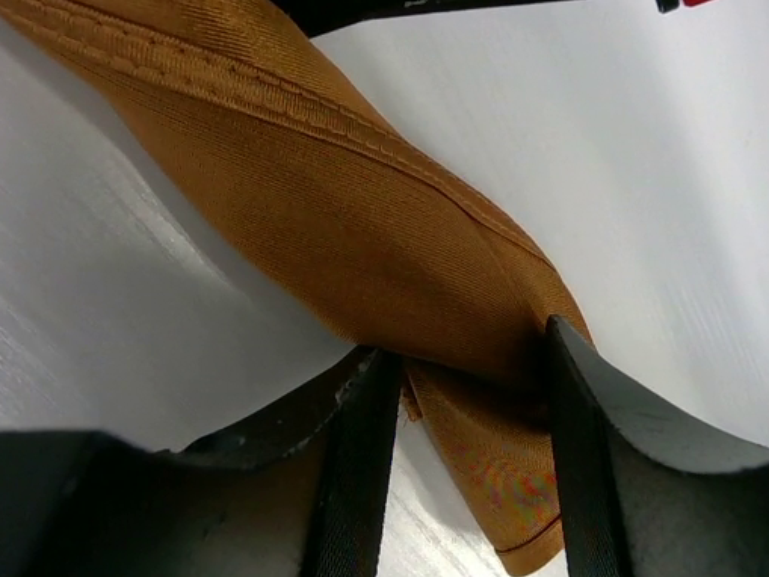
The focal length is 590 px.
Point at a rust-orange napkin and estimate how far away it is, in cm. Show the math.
Pixel: (284, 172)
Opposite edges: (238, 249), (381, 116)
Size in pixels = sqrt((381 - 238)**2 + (249 - 116)**2) = 195 px
Actual size ~ 3.9 cm
Distance = focal length * actual size / size in pixels = 590 * 3.9 / 195 = 11.8 cm
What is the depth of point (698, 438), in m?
0.076
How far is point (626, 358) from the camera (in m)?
0.218
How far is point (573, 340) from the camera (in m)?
0.125
